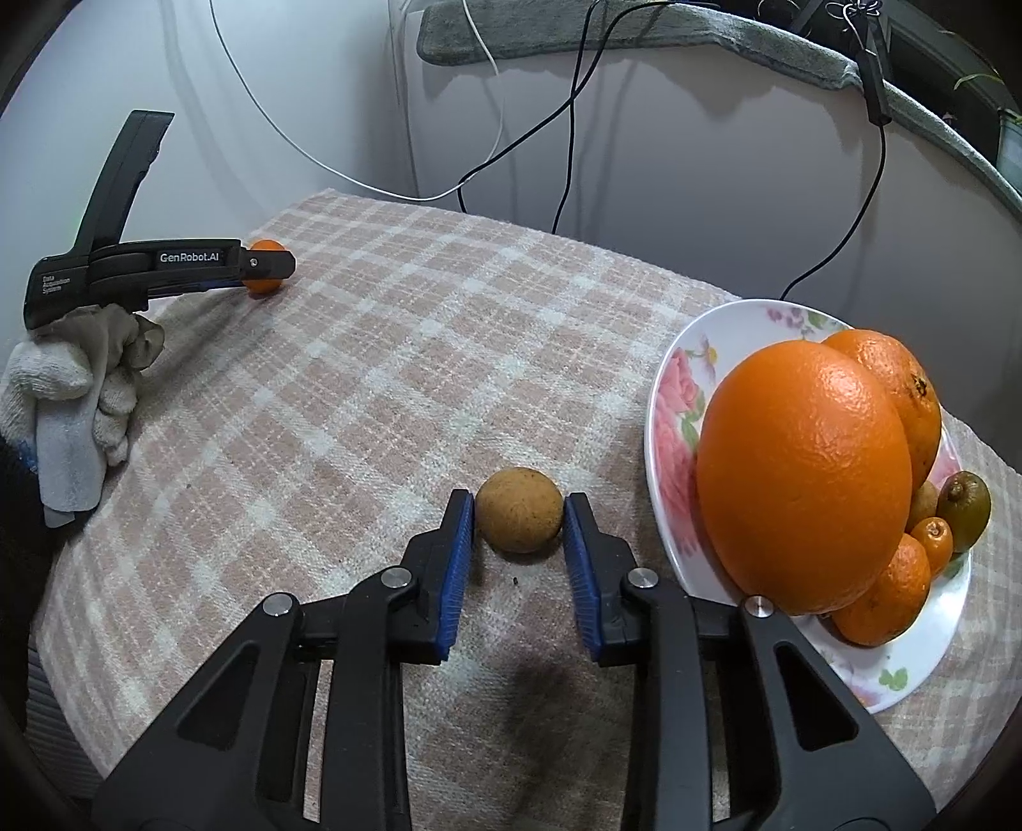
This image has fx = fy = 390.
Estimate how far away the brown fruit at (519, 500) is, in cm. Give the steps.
Actual span ≈ 2.8 cm
Edges: (519, 466), (519, 556)
Apparent span = 556 − 466 = 90 px
Distance from the camera = focal length × actual span ÷ apparent span = 390 × 2.8 ÷ 90 = 12.1 cm
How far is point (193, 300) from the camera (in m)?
0.230
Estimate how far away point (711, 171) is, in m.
0.282
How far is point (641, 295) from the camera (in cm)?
20.7
